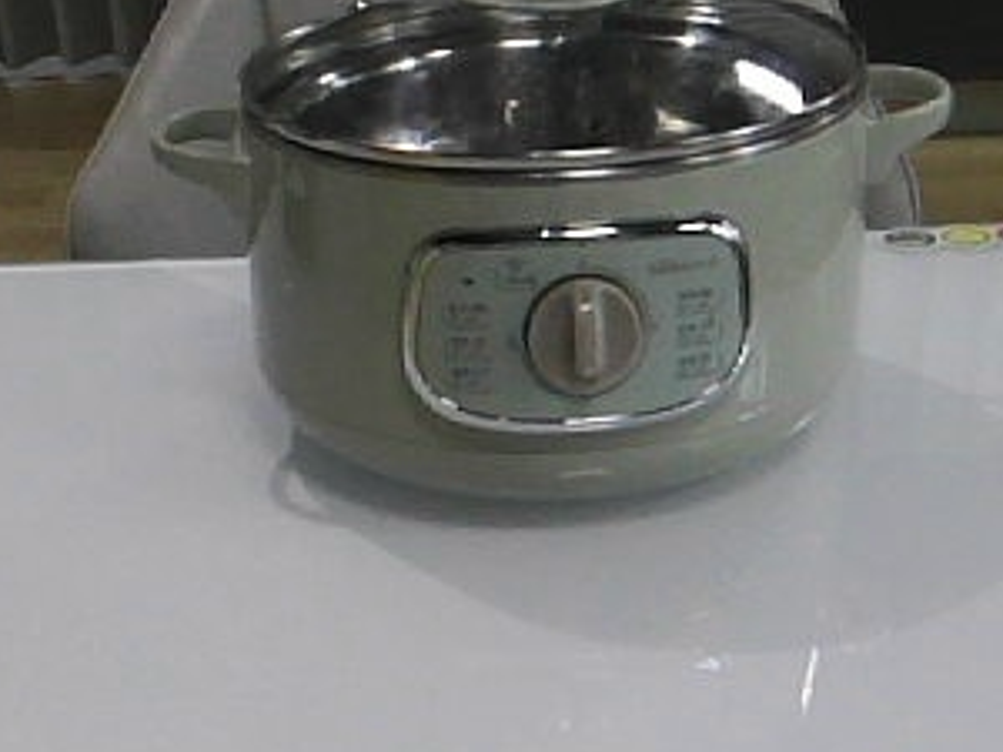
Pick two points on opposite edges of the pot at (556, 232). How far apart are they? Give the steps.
Real size ≈ 25.4 cm
Edge pixels: (242, 73), (846, 361)
Size in pixels = √((846 − 242)² + (361 − 73)²) = 669 px
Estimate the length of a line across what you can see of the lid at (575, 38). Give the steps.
Real size ≈ 22.3 cm
Edge pixels: (285, 38), (854, 38)
Size in pixels = 854 − 285 = 569 px
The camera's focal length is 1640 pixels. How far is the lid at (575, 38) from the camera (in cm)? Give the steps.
Depth = focal length × real size ÷ size in pixels = 1640 × 22.3 ÷ 569 = 64.3 cm
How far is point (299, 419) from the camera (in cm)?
63.1
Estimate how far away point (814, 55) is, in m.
0.611
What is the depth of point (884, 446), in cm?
65.5
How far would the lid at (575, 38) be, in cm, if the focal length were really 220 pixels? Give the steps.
Depth = focal length × real size ÷ size in pixels = 220 × 22.3 ÷ 569 = 8.6 cm
